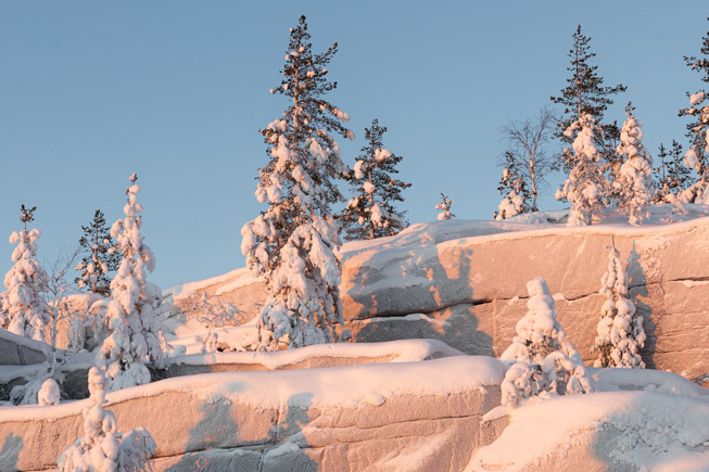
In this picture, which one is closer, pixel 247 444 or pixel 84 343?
pixel 247 444

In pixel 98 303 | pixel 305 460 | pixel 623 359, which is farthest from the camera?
pixel 98 303

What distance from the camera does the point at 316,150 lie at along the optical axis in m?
29.6

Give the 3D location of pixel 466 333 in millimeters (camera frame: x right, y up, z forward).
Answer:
(3554, -3113, 30036)

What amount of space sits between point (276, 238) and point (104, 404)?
11.5 metres

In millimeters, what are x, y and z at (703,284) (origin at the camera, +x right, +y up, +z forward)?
(10383, -1457, 28341)

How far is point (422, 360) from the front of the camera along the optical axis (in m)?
20.0

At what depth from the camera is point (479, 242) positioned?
30.6m

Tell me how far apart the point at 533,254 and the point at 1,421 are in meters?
17.2

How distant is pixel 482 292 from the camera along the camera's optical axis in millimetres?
30121

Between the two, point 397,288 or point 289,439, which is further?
point 397,288

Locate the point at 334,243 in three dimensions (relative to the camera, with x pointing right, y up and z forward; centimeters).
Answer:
(-62, -24, 2947)

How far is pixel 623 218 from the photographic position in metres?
34.0

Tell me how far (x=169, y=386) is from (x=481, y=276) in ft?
46.2

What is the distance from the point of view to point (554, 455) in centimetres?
1631

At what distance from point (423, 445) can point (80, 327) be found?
63.9 ft

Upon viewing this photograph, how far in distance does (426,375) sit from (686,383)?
8.42 m

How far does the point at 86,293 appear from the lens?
1499 inches

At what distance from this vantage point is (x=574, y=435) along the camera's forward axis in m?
16.4

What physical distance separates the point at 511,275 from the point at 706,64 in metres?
20.3

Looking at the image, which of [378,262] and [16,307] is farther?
[16,307]

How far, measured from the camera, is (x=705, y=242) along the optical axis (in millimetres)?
28587

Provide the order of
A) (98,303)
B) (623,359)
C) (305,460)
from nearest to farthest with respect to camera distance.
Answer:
(305,460) → (623,359) → (98,303)
